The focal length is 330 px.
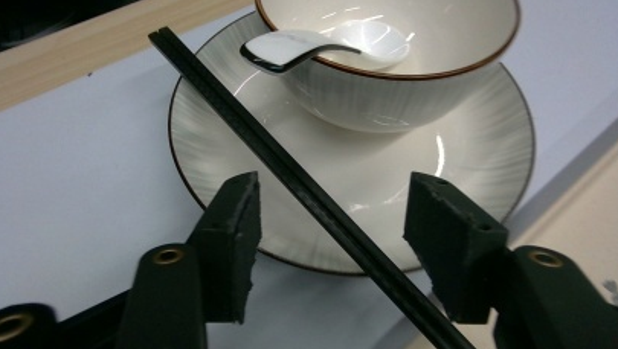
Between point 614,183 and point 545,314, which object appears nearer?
point 545,314

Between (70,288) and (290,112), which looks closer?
(70,288)

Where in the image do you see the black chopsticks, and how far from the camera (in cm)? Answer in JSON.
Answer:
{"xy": [302, 183], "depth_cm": 13.5}

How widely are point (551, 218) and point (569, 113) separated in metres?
0.09

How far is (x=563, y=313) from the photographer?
0.177 ft

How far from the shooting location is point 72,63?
0.25m

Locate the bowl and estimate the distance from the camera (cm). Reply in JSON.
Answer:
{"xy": [394, 78], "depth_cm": 11.7}

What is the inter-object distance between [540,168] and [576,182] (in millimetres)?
18

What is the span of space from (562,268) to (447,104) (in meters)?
0.09

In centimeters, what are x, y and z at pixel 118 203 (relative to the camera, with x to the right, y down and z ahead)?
(-10.0, 1.5, 17.2)

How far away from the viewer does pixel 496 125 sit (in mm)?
177

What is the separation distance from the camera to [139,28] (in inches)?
10.78

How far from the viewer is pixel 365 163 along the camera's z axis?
17.9 cm

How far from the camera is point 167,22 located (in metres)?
0.28

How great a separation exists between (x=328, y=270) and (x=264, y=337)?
0.157ft

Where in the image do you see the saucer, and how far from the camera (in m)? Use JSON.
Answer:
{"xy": [470, 147], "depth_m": 0.180}

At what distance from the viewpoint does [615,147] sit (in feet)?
0.62

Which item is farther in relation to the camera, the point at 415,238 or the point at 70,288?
the point at 70,288

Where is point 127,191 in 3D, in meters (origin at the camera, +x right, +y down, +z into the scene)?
(-0.097, 0.009, 0.175)

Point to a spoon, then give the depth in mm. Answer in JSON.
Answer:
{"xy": [318, 44], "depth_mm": 115}

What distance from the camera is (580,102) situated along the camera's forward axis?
21.9cm
